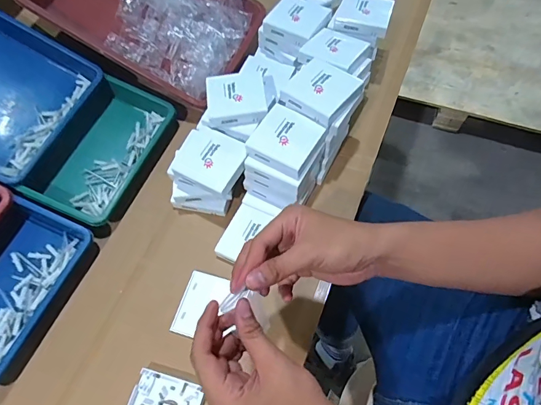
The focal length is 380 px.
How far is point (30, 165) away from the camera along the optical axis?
0.565 metres

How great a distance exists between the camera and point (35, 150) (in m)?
0.585

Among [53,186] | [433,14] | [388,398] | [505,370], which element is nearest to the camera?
[505,370]

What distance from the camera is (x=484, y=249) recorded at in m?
0.377

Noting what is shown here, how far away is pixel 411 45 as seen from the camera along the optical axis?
0.738 m

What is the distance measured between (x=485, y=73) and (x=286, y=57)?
1.222 m

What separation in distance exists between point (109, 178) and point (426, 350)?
51.0 centimetres

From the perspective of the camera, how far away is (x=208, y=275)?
536mm

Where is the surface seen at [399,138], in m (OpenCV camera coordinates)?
(0.514, -0.255, 1.518)

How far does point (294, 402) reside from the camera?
300 millimetres

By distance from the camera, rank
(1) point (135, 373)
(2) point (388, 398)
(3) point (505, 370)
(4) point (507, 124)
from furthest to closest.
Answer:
(4) point (507, 124) → (1) point (135, 373) → (2) point (388, 398) → (3) point (505, 370)

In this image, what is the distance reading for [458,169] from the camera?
145.5 centimetres

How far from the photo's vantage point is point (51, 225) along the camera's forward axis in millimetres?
572

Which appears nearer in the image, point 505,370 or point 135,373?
point 505,370

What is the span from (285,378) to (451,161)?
1395 mm

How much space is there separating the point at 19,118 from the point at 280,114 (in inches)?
15.92

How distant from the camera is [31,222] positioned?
57.1 cm

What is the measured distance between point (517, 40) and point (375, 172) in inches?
34.40

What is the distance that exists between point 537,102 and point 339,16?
1.251m

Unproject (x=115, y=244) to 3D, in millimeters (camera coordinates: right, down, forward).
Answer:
(-231, 63, 577)

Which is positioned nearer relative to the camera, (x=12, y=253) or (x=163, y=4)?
(x=12, y=253)

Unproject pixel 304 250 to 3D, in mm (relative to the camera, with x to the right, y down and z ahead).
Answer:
(31, 43, 346)

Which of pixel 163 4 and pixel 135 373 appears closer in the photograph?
pixel 135 373
